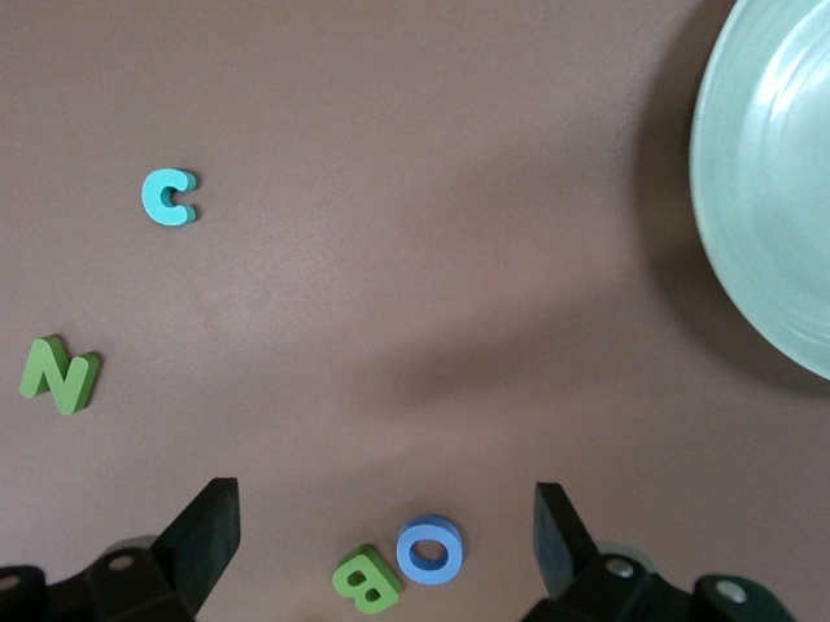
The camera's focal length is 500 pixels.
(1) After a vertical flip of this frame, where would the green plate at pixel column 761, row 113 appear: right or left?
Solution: right
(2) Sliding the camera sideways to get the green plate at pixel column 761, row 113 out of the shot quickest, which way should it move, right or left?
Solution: left
